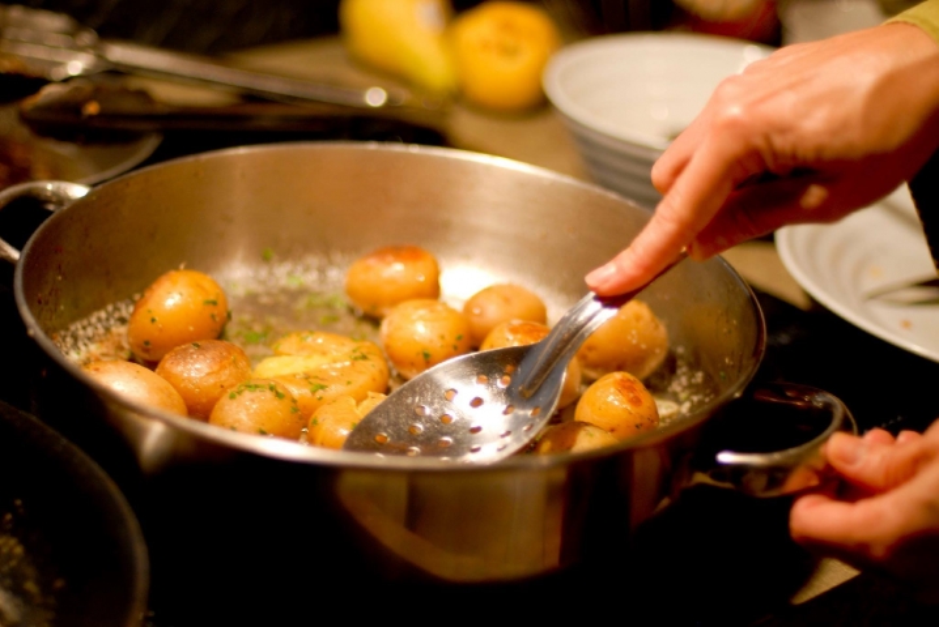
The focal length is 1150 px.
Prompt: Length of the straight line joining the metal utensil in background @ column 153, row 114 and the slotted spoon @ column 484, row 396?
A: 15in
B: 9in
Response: B

